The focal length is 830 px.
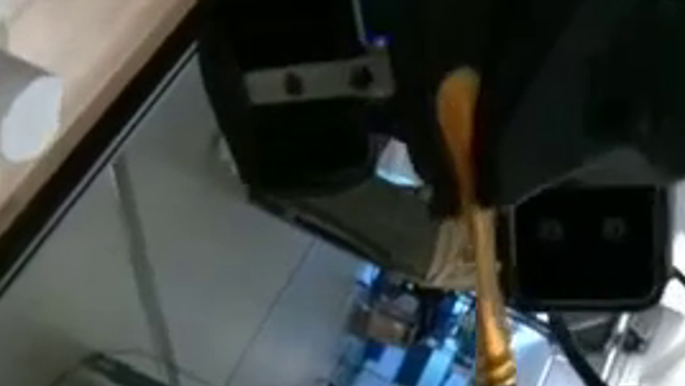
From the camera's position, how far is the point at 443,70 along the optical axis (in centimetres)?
16.5

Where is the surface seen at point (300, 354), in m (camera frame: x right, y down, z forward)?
(-0.203, 0.811, 4.185)

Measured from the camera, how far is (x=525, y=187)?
0.491 ft

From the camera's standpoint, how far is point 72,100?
1.955ft

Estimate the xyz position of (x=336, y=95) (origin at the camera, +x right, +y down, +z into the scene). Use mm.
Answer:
(-1, -26, 232)

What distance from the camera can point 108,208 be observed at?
2.787 m

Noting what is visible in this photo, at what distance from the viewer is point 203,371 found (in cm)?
397.8

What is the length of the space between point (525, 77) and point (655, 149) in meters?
0.051

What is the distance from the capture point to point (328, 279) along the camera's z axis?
14.413 feet

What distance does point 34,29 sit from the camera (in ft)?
1.719

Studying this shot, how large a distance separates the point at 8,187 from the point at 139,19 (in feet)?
0.504

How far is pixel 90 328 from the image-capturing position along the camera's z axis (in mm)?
3055

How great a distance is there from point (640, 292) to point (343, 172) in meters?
0.092

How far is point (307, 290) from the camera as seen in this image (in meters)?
4.352

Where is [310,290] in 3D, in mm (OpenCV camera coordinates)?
(-154, 507, 4347)

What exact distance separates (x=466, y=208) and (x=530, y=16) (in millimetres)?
42
